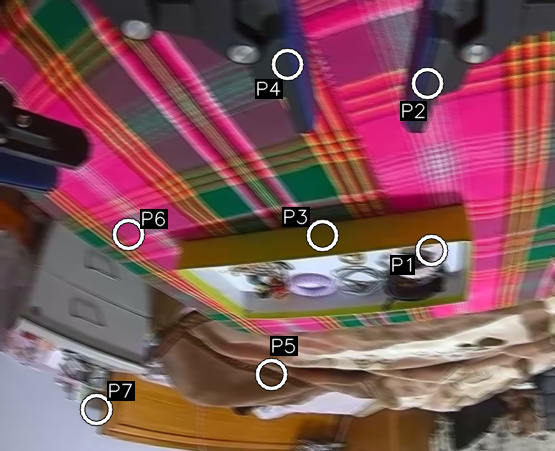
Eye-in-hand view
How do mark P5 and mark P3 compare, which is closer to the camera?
mark P3

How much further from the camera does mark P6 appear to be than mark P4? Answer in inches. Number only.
12

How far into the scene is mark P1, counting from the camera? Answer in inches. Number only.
13

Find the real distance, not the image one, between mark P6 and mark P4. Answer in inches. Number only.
14

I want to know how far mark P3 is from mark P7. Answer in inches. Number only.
54

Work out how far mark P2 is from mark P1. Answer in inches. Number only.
11

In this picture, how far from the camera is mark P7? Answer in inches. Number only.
46

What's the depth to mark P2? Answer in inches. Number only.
3

